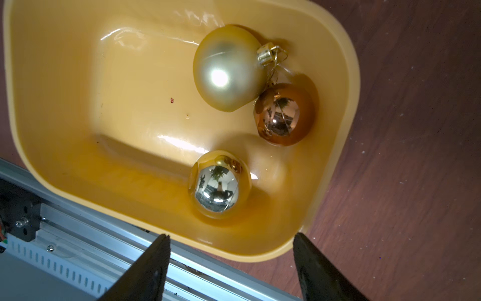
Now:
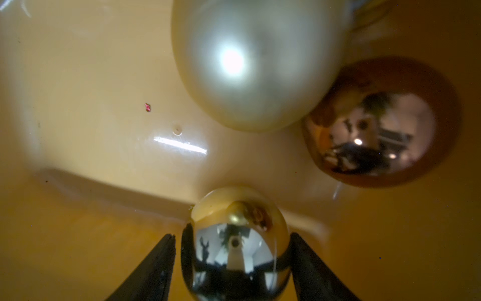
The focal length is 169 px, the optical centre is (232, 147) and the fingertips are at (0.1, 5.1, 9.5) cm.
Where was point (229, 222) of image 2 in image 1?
[217, 164]
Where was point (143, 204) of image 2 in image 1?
[159, 163]
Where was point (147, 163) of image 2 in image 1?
[166, 135]
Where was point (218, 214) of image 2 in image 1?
[210, 161]
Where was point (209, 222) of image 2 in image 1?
[206, 165]
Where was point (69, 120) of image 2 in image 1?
[122, 104]
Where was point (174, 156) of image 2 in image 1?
[184, 132]
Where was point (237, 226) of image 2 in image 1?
[221, 167]
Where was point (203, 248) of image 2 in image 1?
[201, 179]
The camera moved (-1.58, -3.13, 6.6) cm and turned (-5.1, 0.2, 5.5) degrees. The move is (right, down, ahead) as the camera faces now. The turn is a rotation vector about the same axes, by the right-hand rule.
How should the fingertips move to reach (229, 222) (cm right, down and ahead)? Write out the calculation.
Match in image 1: (217, 164)
Lens distortion: small
Without the rotation = (217, 164) rotated by (5.1, -0.2, -5.5) degrees = (217, 150)
Parallax in y = 150 − 222 = -72 px
Pixels from centre = 150 − 147 = 3 px
Depth = (focal length × move down − pixels from centre × move ahead) / parallax = (169 × (-3.13) − 3 × 6.6) / (-72) = (-528.97 − 19.8) / (-72) = -548.77 / (-72) = 7.6 cm
Right of the camera ≈ -0.1 cm
Down from the camera ≈ 3.1 cm
From the fingertips = (right, down, depth) − fingertips = (-0.1, 3.1, 7.6) − (0.1, 5.1, 9.5) = (-0.2, -2.0, -1.9) cm
If I closed now, would that point be between the fingertips? no
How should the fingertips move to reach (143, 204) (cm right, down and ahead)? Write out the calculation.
Match in image 1: (159, 163)
Lens distortion: small
Without the rotation = (159, 163) rotated by (5.1, -0.2, -5.5) degrees = (160, 155)
Parallax in y = 155 − 204 = -49 px
Pixels from centre = 155 − 147 = 8 px
Depth = (focal length × move down − pixels from centre × move ahead) / parallax = (169 × (-3.13) − 8 × 6.6) / (-49) = (-528.97 − 52.8) / (-49) = -581.77 / (-49) = 11.9 cm
Right of the camera ≈ -6.2 cm
Down from the camera ≈ 3.7 cm
From the fingertips = (right, down, depth) − fingertips = (-6.2, 3.7, 11.9) − (0.1, 5.1, 9.5) = (-6.3, -1.4, 2.4) cm
If I closed now, would that point be between the fingertips? no
